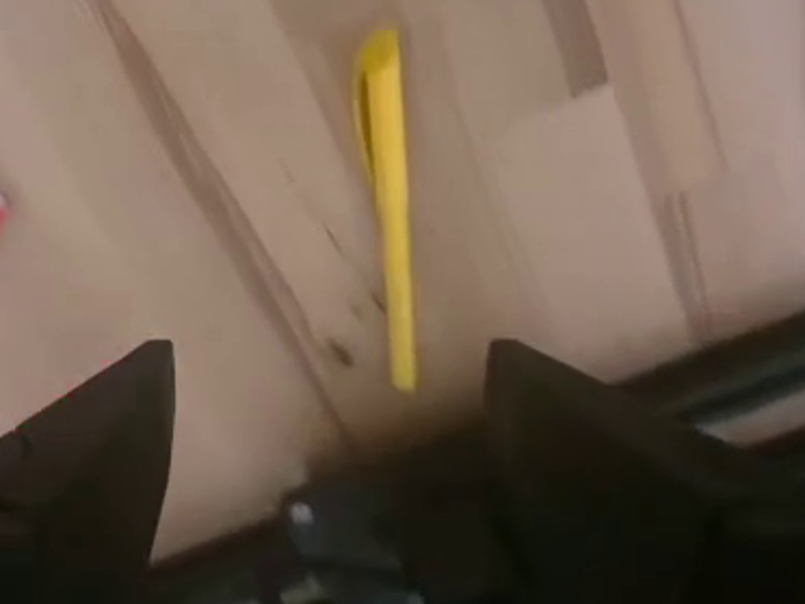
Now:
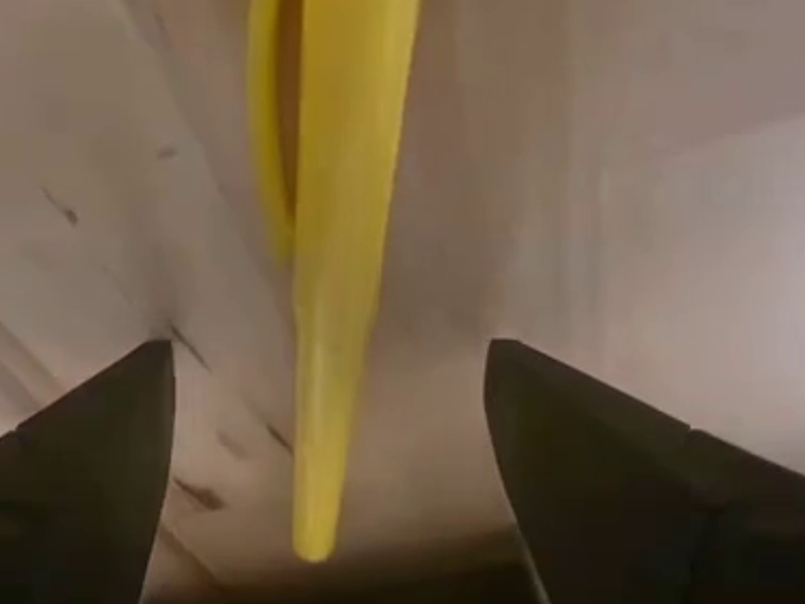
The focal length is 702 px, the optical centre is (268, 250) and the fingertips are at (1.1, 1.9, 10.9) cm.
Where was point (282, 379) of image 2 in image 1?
[380, 263]
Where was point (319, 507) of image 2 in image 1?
[403, 360]
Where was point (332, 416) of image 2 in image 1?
[401, 290]
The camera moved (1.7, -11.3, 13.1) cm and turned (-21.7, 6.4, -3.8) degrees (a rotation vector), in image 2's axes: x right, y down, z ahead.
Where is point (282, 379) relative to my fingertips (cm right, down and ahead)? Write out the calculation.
Match in image 1: (380, 263)
Lens distortion: small
Corrected for the turn = (380, 263) rotated by (21.7, -6.4, 3.8) degrees = (313, -8)
Parallax in y = -8 - 379 = -387 px
Pixels from centre = -8 - 250 = -258 px
Depth = (focal length * move down - pixels from centre * move ahead) / parallax = (702 * (-11.3) - (-258) * 13.1) / (-387) = (-7932.6 - (-3379.8)) / (-387) = -4552.8 / (-387) = 11.8 cm
Right of the camera = (x - centre x) * depth / focal length = (282 - 268) * 11.8 / 702 = 0.2 cm
Down from the camera = (y - centre y) * depth / focal length = (379 - 250) * 11.8 / 702 = 2.2 cm
Offset = (right, down, depth) - fingertips = (0.2, 2.2, 11.8) - (1.1, 1.9, 10.9) = (-0.9, 0.3, 0.9) cm
Would closing now pinch that exact spot? maybe
